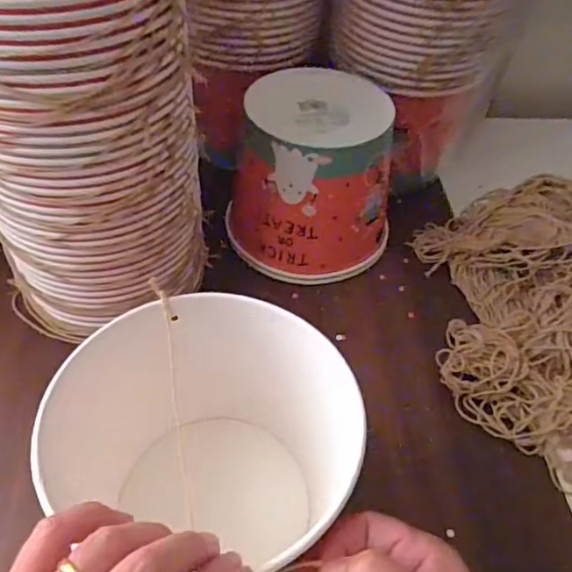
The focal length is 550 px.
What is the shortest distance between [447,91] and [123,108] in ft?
1.054

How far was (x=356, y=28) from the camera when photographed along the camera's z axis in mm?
502

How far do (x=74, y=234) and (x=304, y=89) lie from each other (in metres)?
0.252

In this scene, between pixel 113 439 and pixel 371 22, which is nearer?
pixel 113 439

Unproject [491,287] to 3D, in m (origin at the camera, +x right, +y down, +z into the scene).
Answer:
(0.193, 0.001, 0.518)

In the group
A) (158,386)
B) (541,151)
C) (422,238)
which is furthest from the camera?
(541,151)

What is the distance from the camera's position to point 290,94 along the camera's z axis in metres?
0.502

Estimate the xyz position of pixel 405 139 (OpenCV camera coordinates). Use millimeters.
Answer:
(120, -148, 555)

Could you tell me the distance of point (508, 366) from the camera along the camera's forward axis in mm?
439

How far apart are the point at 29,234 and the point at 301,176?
0.693 feet

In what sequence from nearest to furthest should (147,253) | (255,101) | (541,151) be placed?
(147,253) → (255,101) → (541,151)

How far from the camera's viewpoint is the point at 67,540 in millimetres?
215

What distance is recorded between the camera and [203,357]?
362 mm

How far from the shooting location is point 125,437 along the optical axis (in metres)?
0.333

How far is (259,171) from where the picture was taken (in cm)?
47.0

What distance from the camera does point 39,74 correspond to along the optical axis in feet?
1.014

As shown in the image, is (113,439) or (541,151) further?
(541,151)

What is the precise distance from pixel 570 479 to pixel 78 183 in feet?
1.334

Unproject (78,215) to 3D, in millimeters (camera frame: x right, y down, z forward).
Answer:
(-142, -48, 378)

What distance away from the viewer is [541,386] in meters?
0.441

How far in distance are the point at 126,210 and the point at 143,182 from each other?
0.024 metres

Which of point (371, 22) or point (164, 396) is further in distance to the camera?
point (371, 22)

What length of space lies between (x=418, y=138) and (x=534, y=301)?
19.8 centimetres
